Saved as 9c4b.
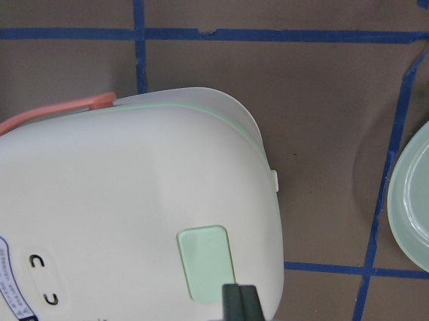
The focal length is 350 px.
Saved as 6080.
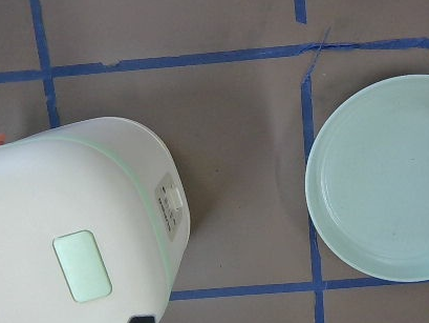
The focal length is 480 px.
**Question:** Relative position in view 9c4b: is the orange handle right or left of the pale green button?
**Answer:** left

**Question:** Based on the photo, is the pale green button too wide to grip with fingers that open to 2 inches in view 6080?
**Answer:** No

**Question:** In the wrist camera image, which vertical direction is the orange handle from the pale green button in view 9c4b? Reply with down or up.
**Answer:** up

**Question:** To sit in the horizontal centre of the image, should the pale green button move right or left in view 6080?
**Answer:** right

